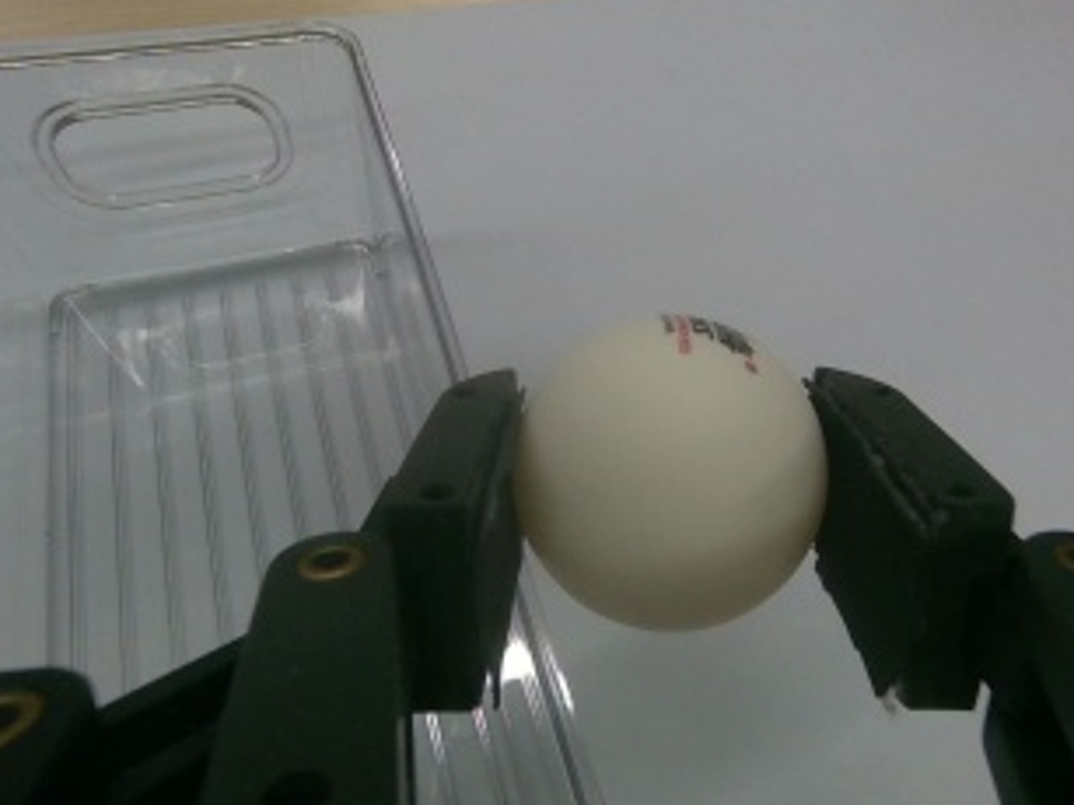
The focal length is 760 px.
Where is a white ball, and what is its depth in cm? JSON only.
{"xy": [669, 467], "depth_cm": 7.3}
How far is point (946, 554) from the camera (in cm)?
6.2
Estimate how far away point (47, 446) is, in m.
0.191
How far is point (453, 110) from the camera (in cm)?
27.2
